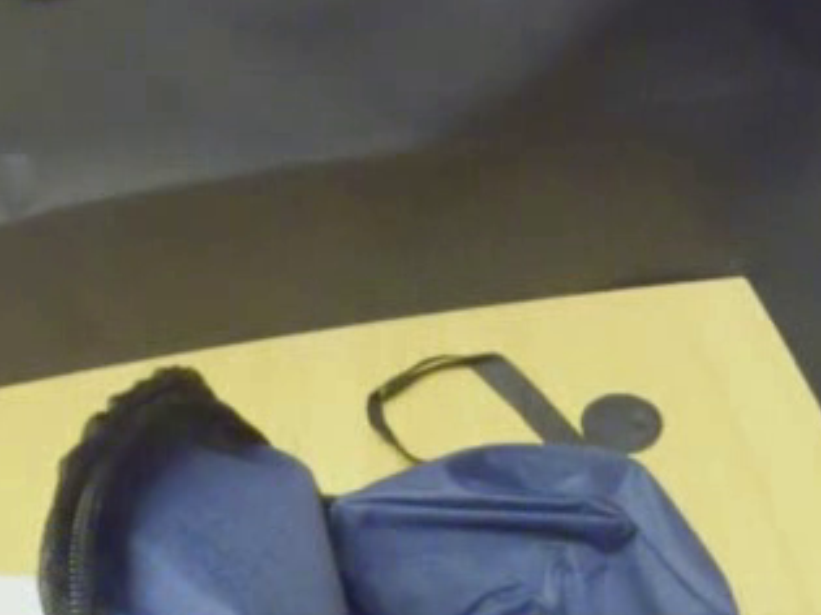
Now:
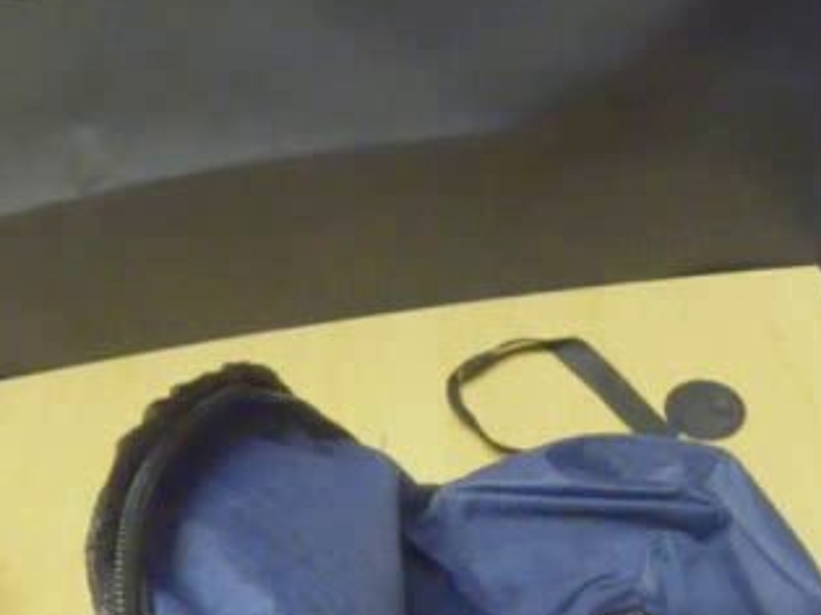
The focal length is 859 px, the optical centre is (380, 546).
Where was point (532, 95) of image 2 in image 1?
[446, 113]
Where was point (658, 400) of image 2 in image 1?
[574, 413]
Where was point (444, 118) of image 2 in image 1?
[358, 138]
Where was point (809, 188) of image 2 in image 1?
[730, 199]
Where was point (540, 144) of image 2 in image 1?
[455, 162]
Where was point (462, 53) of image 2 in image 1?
[375, 73]
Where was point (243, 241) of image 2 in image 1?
[167, 261]
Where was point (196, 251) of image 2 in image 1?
[123, 272]
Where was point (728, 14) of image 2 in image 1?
[642, 27]
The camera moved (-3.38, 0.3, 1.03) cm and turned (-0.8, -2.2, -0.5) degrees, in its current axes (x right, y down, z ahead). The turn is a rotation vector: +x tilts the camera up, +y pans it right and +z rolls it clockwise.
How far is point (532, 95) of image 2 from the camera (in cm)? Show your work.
Same point in image 1: (446, 113)
Lens distortion: too large to triangulate
Depth ≈ 47.7 cm
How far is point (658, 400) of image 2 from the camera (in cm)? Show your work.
Same point in image 1: (574, 413)
Lens distortion: too large to triangulate
Depth ≈ 56.2 cm
